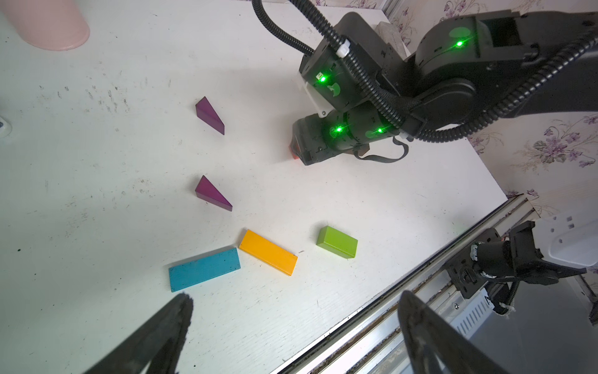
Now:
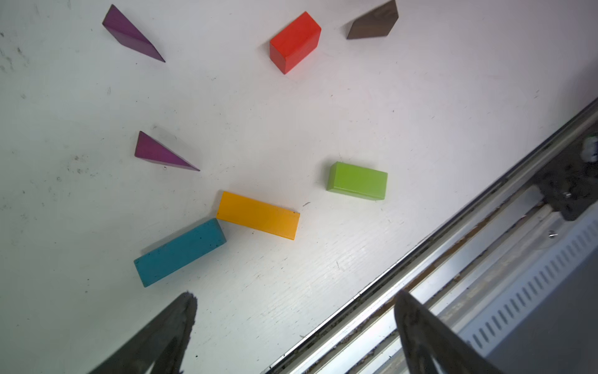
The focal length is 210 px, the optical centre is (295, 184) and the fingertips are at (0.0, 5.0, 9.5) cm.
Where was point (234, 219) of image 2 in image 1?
[251, 251]
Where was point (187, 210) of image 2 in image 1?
[215, 238]
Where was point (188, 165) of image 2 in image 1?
[230, 205]
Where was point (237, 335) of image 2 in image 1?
[232, 351]
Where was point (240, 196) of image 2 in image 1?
[258, 235]
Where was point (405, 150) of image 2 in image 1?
[369, 228]
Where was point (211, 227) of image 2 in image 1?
[234, 254]
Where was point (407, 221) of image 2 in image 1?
[367, 278]
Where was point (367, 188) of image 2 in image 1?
[345, 248]
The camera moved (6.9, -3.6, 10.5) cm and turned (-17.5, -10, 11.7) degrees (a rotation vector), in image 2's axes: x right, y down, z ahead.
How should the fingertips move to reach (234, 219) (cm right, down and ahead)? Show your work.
Match in image 1: (251, 251)
Lens distortion: small
With the camera's turn undone = (251, 251) rotated by (17.5, 10, -11.7) degrees = (297, 188)
Shift in x = 297 − 234 = 63 px
Pixels from centre = 297 − 295 = 2 px
Depth = (focal length × move right − pixels from centre × move ahead) / shift = (210 × 6.9 − 2 × 10.5) / 63 = (1449 − 21) / 63 = 1428 / 63 = 22.7 cm
Right of the camera ≈ -6.6 cm
Down from the camera ≈ 3.5 cm
From the fingertips = (right, down, depth) − fingertips = (-6.6, 3.5, 22.7) − (0.0, 5.0, 9.5) = (-6.6, -1.5, 13.2) cm
Between the fingers? no
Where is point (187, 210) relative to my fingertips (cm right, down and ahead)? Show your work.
Match in image 1: (215, 238)
Lens distortion: small
With the camera's turn undone = (215, 238) rotated by (17.5, 10, -11.7) degrees = (262, 182)
Shift in x = 262 − 187 = 75 px
Pixels from centre = 262 − 295 = -33 px
Depth = (focal length × move right − pixels from centre × move ahead) / shift = (210 × 6.9 − (-33) × 10.5) / 75 = (1449 − (-346.5)) / 75 = 1795.5 / 75 = 23.9 cm
Right of the camera ≈ -12.3 cm
Down from the camera ≈ 2.8 cm
From the fingertips = (right, down, depth) − fingertips = (-12.3, 2.8, 23.9) − (0.0, 5.0, 9.5) = (-12.3, -2.2, 14.4) cm
Between the fingers? no
